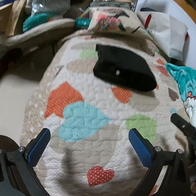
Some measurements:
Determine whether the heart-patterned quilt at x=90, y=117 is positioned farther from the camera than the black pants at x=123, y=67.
no
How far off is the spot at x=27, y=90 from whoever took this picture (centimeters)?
58.6 centimetres
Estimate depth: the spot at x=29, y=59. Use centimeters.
82.7 centimetres
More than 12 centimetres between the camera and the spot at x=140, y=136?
no
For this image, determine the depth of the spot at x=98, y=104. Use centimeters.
20.4 centimetres
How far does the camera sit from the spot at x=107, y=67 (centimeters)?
22.8 centimetres
